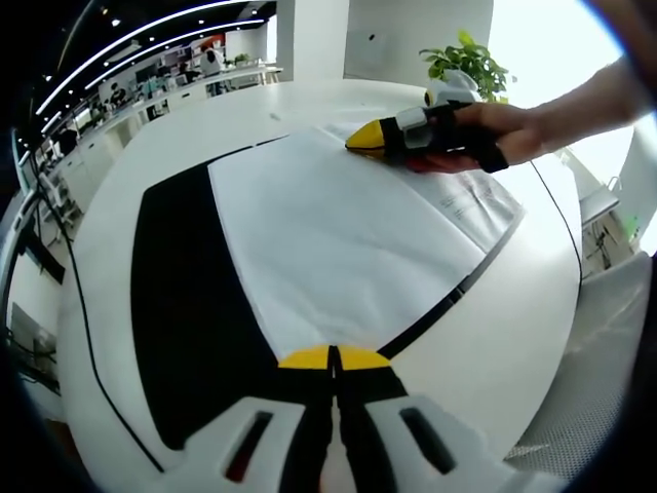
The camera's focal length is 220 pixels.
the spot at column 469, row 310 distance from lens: 14.0 cm
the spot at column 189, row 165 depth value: 25.9 cm
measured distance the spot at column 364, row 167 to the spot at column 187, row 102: 223.4 cm
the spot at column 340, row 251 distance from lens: 16.7 cm
